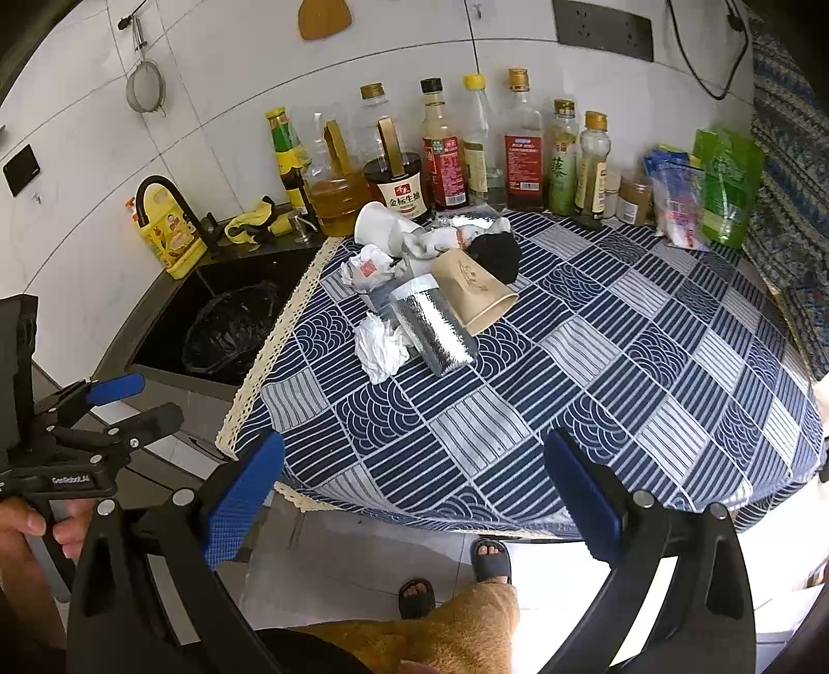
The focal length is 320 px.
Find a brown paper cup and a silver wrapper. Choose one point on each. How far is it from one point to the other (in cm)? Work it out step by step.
Brown paper cup: pixel (479, 298), depth ≈ 31.5 cm
Silver wrapper: pixel (424, 314), depth ≈ 30.1 cm
Gap across the image ≈ 5.9 cm
Depth gap = 31.5 − 30.1 = 1.4 cm
Distance = √(gap across the image² + depth gap²) = √(5.9² + 1.4²) = 6.1 cm
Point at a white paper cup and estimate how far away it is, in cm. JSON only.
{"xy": [378, 225], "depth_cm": 44.8}
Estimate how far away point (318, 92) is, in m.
0.426
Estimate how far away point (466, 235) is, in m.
0.377
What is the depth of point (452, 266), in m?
0.336
